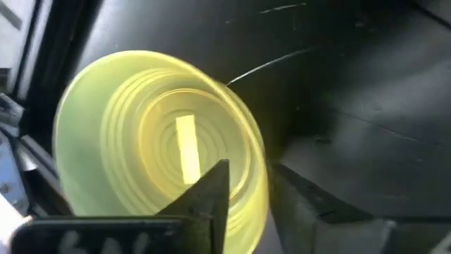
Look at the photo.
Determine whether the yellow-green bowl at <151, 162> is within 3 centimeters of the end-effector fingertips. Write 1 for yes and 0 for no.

0

